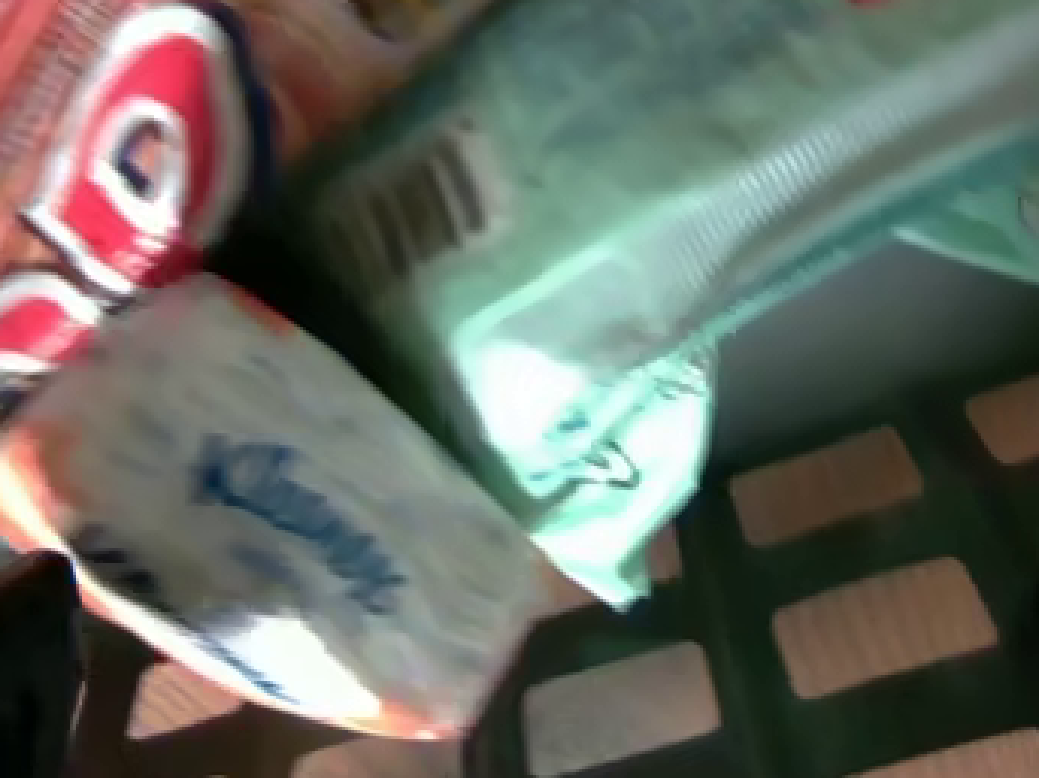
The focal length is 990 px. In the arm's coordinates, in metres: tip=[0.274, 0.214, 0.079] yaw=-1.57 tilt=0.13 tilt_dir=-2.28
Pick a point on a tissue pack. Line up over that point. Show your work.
Tissue pack: at (255, 516)
Going straight down, the gripper lands at: (525, 461)
Error right in the image ~ -0.028 m
Error up in the image ~ 0.004 m
Image right, in the arm's axes = (cos(yaw), sin(yaw)) = (cos(-1.57), sin(-1.57)) = (0.001, -1.000)
Image up, in the arm's axes = (-sin(yaw), cos(yaw)) = (1.000, 0.001)
Move = error right * image right + error up * image up = -0.028 * (0.001, -1.000) + 0.004 * (1.000, 0.001) = (0.004, 0.028) m
New position = tip + move = (0.274, 0.214) + (0.004, 0.028) = (0.278, 0.242) m
Distance to move = sqrt(0.004**2 + 0.028**2) = 0.028 m
Lined up already (within 0.02 m)? 0.028 >= 0.02, so no
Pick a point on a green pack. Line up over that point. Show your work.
Green pack: at (846, 107)
Going straight down, the gripper lands at: (525, 461)
Error right in the image ~ 0.031 m
Error up in the image ~ 0.043 m
Image right, in the arm's axes = (cos(yaw), sin(yaw)) = (cos(-1.57), sin(-1.57)) = (0.001, -1.000)
Image up, in the arm's axes = (-sin(yaw), cos(yaw)) = (1.000, 0.001)
Move = error right * image right + error up * image up = 0.031 * (0.001, -1.000) + 0.043 * (1.000, 0.001) = (0.043, -0.031) m
New position = tip + move = (0.274, 0.214) + (0.043, -0.031) = (0.317, 0.183) m
Distance to move = sqrt(0.043**2 + (-0.031)**2) = 0.053 m
Lined up already (within 0.02 m)? 0.053 >= 0.02, so no
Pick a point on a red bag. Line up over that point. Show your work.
Red bag: at (28, 168)
Going straight down, the gripper lands at: (525, 461)
Error right in the image ~ -0.052 m
Error up in the image ~ 0.032 m
Image right, in the arm's axes = (cos(yaw), sin(yaw)) = (cos(-1.57), sin(-1.57)) = (0.001, -1.000)
Image up, in the arm's axes = (-sin(yaw), cos(yaw)) = (1.000, 0.001)
Move = error right * image right + error up * image up = -0.052 * (0.001, -1.000) + 0.032 * (1.000, 0.001) = (0.032, 0.052) m
New position = tip + move = (0.274, 0.214) + (0.032, 0.052) = (0.306, 0.266) m
Distance to move = sqrt(0.032**2 + 0.052**2) = 0.061 m
Lined up already (within 0.02 m)? 0.061 >= 0.02, so no
